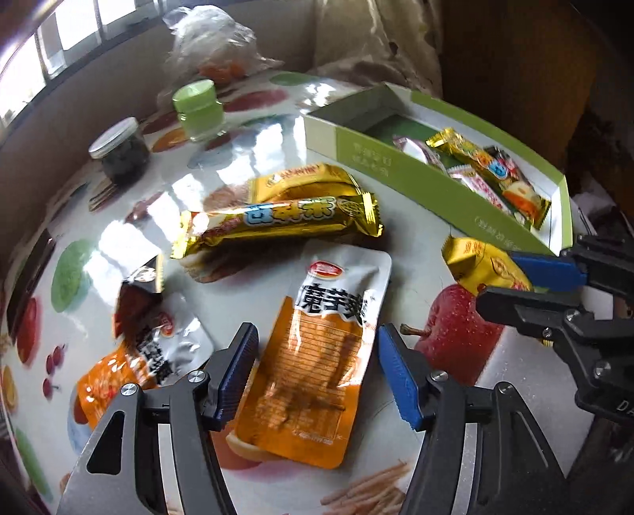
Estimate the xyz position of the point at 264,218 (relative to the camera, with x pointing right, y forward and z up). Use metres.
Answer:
(-0.029, 0.137, 0.027)

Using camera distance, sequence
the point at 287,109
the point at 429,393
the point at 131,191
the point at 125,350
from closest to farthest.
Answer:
1. the point at 429,393
2. the point at 125,350
3. the point at 131,191
4. the point at 287,109

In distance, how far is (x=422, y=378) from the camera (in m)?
0.073

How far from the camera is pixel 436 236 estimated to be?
0.508ft

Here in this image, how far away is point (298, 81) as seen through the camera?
0.324 m

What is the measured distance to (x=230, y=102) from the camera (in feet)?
0.975

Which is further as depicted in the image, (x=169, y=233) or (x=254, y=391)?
(x=169, y=233)

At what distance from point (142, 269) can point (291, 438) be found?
0.133 m

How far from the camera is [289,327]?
0.123m

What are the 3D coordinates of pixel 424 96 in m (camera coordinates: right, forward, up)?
(0.126, 0.210, 0.195)

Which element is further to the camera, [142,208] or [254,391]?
[142,208]

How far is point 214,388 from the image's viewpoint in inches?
2.73

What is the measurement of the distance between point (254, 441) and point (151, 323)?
0.305 feet

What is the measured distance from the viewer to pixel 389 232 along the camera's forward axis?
0.157 metres

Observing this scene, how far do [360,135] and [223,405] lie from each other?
0.180 metres

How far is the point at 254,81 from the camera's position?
346mm

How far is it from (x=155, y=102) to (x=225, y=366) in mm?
554

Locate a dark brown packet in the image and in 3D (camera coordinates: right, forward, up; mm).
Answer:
(137, 293), at (-107, 118, -17)
